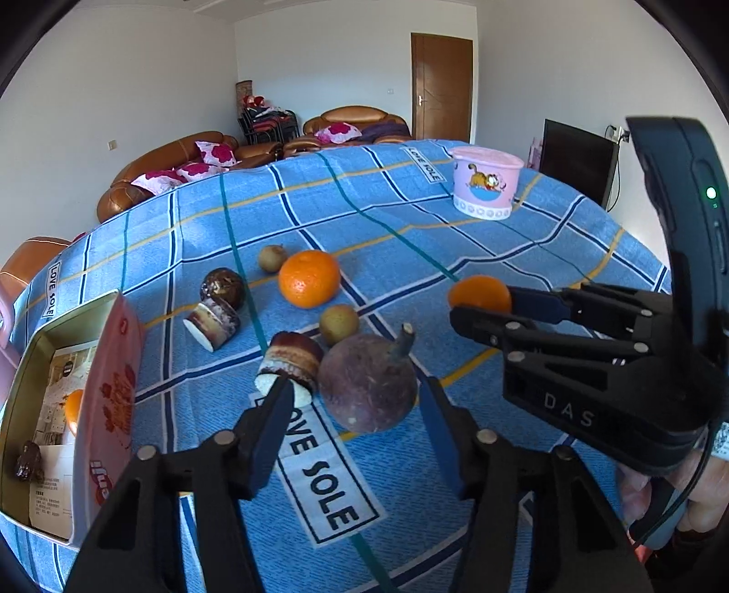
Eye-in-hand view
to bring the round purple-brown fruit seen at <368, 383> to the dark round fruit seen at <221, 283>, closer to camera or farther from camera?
farther
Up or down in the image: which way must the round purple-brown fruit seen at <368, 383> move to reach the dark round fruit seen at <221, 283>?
up
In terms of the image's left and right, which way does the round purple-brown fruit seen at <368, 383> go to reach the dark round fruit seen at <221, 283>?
left
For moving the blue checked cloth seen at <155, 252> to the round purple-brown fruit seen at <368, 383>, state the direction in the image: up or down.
down
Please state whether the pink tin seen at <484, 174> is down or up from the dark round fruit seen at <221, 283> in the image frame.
up
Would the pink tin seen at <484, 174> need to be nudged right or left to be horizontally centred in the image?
left
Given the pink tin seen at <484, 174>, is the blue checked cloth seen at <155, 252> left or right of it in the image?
left
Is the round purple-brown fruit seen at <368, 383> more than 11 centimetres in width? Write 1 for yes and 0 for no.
0
